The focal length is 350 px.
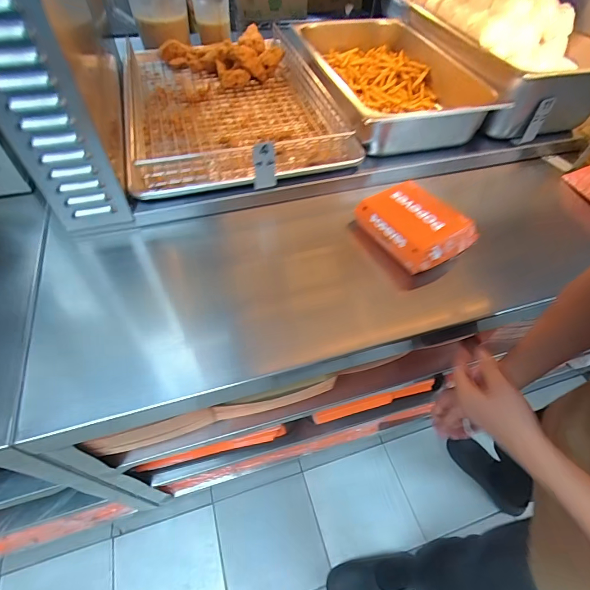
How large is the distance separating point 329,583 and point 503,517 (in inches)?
22.37

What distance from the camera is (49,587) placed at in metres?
0.956

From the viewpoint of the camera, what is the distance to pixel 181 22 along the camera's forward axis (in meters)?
1.044

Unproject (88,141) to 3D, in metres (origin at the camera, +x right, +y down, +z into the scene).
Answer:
(-0.296, -0.221, 0.500)

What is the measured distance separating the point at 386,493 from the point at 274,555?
391 millimetres

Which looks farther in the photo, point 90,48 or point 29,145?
point 90,48

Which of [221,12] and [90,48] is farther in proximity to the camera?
[221,12]

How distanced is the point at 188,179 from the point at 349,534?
109.6cm

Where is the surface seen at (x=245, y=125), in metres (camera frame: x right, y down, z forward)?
(-0.113, -0.383, 0.786)

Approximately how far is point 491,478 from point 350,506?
0.451 metres

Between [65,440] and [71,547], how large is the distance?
0.836m

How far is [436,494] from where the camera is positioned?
111.8cm

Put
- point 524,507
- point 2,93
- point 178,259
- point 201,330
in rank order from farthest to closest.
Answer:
point 524,507
point 201,330
point 178,259
point 2,93

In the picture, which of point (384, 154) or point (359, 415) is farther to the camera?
point (359, 415)

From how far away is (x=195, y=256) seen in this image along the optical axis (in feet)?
2.214

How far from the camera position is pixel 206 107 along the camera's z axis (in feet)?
2.698

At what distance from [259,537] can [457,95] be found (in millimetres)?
1330

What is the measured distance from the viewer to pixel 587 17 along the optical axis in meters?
1.256

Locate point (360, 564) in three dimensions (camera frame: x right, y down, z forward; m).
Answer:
(0.181, 0.748, 0.964)

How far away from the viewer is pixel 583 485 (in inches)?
12.88

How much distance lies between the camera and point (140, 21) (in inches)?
39.64

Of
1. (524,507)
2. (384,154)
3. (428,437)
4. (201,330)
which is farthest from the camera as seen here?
(428,437)

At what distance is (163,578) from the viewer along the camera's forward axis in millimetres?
979
